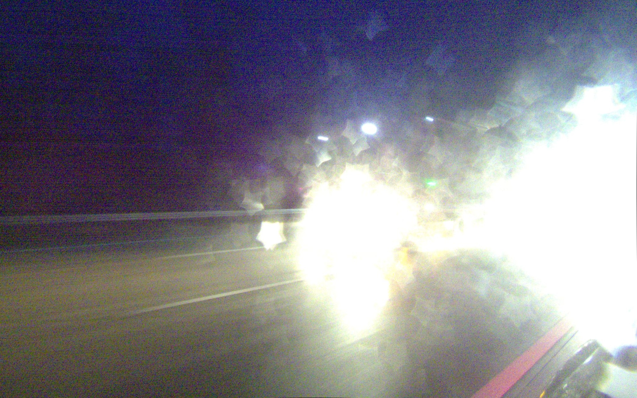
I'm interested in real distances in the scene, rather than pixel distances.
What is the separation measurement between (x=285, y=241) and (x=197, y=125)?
38.8 m

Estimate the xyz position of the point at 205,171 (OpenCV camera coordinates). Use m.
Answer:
(-12.71, -2.64, 38.57)

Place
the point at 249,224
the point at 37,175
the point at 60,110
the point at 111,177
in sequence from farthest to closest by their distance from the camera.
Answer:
the point at 111,177
the point at 60,110
the point at 37,175
the point at 249,224

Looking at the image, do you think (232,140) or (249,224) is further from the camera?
(232,140)

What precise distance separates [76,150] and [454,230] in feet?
145

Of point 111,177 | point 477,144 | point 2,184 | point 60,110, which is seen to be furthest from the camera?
point 111,177

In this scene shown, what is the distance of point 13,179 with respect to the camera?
2466cm

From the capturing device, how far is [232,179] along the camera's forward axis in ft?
150

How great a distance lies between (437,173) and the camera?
10.6m

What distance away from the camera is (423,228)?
10002 mm

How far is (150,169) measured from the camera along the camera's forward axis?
53.1 m

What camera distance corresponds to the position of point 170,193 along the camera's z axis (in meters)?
62.3

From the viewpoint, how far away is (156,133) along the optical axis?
1905 inches

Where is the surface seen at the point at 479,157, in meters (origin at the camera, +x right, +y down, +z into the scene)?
(6.23, -1.38, 12.42)

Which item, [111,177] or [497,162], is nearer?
[497,162]

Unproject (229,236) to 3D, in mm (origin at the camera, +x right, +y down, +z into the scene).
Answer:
(-3340, 1543, 12897)

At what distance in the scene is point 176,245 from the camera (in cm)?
995

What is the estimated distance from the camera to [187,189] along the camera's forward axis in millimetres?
44049

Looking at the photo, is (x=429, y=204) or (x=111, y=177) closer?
(x=429, y=204)

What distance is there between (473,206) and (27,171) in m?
31.0

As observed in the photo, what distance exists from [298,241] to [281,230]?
427cm

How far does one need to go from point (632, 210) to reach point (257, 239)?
1000 inches

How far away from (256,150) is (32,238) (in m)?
48.7
